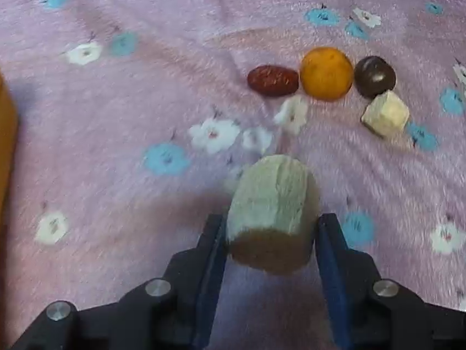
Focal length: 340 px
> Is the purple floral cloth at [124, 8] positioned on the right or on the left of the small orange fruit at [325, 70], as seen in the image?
Left
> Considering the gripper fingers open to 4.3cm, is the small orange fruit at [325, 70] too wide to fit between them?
Nope
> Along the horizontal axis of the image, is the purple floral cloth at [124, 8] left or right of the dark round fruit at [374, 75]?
Left
